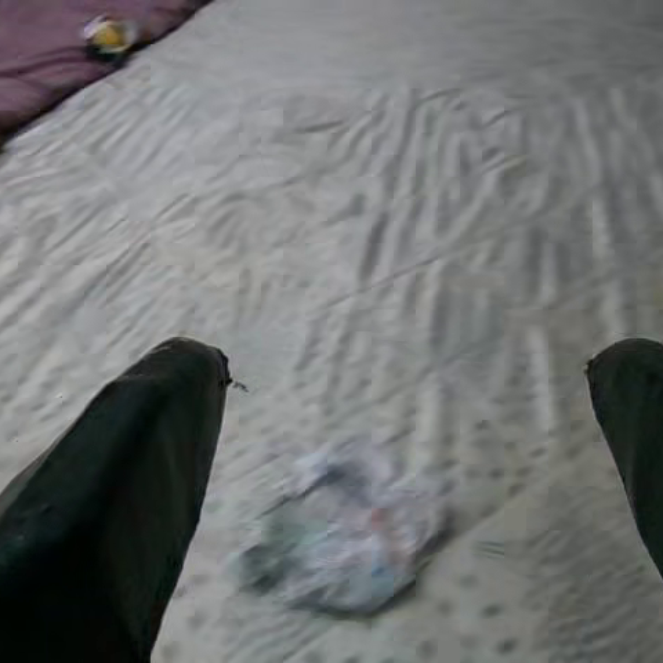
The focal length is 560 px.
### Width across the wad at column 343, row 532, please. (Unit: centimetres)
Roughly 8 centimetres.

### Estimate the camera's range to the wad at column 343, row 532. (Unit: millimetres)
About 273 millimetres from the camera.

